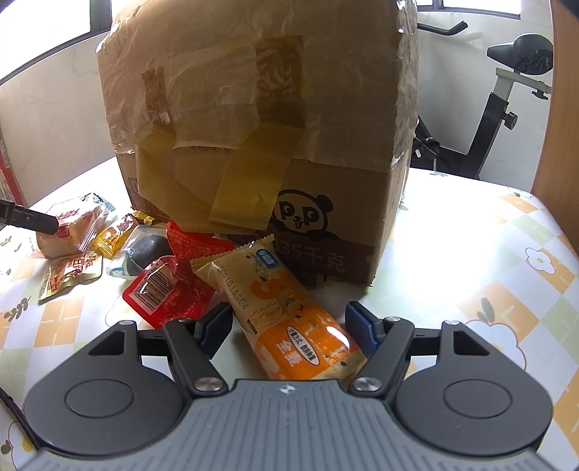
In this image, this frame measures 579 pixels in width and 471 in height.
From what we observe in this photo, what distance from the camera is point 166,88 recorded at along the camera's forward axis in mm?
163

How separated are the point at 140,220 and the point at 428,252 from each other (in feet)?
0.961

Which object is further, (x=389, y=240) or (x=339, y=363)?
(x=389, y=240)

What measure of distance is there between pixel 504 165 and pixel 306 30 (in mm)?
1070

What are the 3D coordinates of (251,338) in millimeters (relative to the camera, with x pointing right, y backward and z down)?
(-15, -114, 43)

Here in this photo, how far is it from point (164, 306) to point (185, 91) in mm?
143

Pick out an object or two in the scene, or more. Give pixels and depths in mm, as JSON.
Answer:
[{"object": "tablecloth", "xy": [507, 290], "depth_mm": 162}, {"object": "cracker bar packet", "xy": [286, 315], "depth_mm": 118}, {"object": "taped cardboard box", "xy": [261, 145], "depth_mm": 138}, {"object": "red sachet", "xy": [167, 286], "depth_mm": 160}]

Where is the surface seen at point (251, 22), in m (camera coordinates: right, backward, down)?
(-0.018, -0.111, -0.117)

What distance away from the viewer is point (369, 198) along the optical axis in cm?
14.4

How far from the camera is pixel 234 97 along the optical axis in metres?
0.143

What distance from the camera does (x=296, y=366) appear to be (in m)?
0.101

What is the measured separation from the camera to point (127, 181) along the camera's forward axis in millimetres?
268

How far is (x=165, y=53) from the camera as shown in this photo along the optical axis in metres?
0.144

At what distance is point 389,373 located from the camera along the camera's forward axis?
0.197ft

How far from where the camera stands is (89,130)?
0.879 metres

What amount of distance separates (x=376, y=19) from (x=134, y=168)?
256 millimetres

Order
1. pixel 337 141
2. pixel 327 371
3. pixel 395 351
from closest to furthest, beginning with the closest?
1. pixel 395 351
2. pixel 327 371
3. pixel 337 141

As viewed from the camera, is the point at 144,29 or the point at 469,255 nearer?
the point at 144,29
